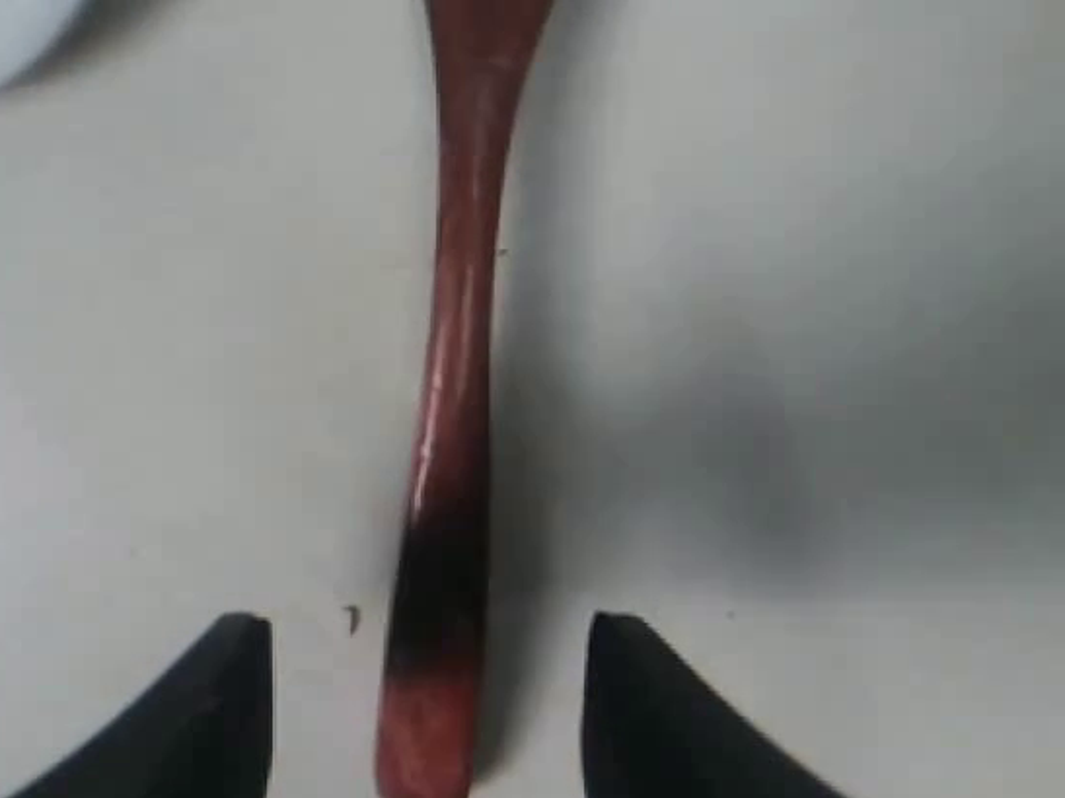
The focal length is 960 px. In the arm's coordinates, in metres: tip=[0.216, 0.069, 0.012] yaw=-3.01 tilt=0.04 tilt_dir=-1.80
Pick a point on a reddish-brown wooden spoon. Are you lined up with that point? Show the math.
Reddish-brown wooden spoon: at (483, 37)
Spot straight below the gripper: (431, 595)
Error right in the image ≈ 0.004 m
Error up in the image ≈ 0.077 m
Image right, in the arm's axes = (cos(yaw), sin(yaw)) = (cos(-3.01), sin(-3.01)) = (-0.991, -0.131)
Image up, in the arm's axes = (-sin(yaw), cos(yaw)) = (0.131, -0.991)
Move = error right * image right + error up * image up = 0.004 * (-0.991, -0.131) + 0.077 * (0.131, -0.991) = (0.006, -0.077) m
New position = tip + move = (0.216, 0.069) + (0.006, -0.077) = (0.222, -0.008) m
Length of the move = sqrt(0.006^2 + (-0.077)^2) = 0.077 m
Lined up (within 0.02 m)? 0.077 >= 0.02, so no
